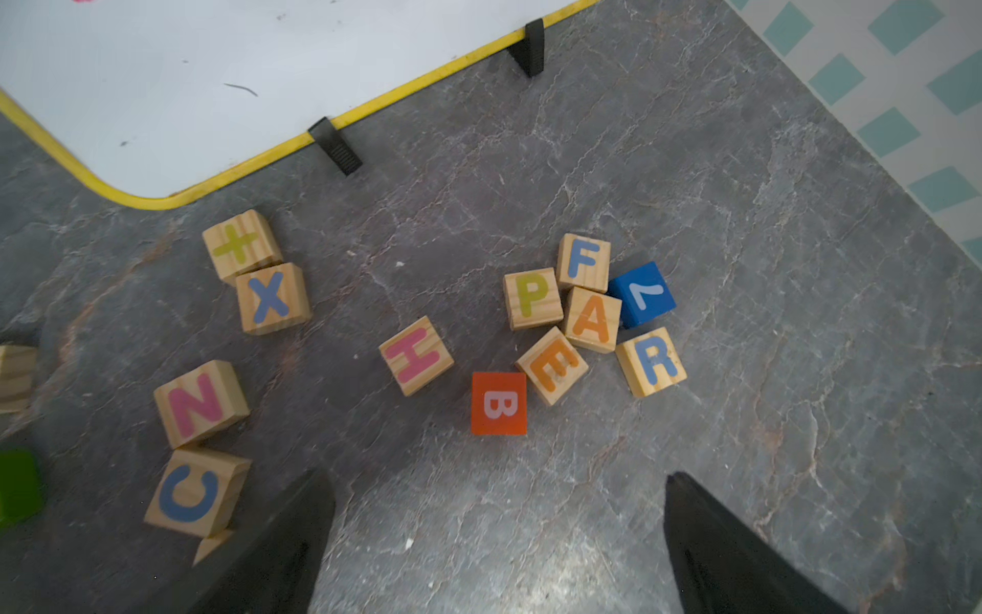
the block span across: 3.1 cm
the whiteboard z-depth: 15.0 cm
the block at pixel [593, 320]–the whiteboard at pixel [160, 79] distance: 23.3 cm
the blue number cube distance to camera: 20.6 cm
